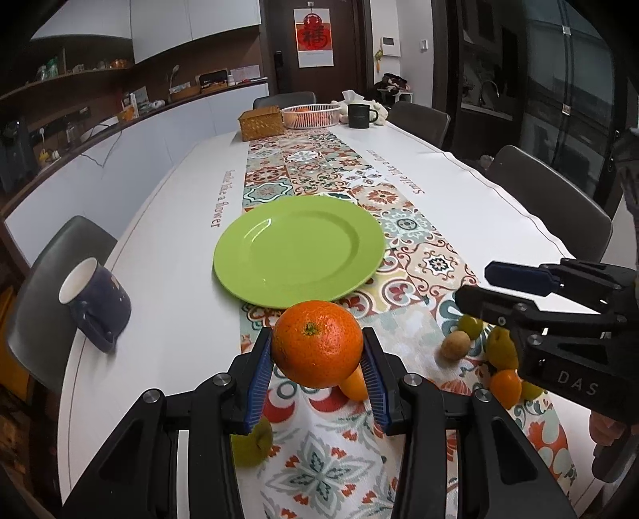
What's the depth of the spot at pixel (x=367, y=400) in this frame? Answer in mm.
The spot at pixel (x=367, y=400) sits about 184 mm away.
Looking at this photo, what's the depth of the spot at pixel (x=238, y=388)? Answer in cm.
I'd estimate 7.3 cm.
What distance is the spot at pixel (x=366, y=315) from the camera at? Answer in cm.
The camera is 24.6 cm from the spot at pixel (x=366, y=315).
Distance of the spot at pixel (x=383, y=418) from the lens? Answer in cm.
I'd estimate 6.7 cm.
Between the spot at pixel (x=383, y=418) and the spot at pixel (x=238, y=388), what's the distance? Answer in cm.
Roughly 4.9 cm in a straight line.
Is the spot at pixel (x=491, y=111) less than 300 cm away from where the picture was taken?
yes
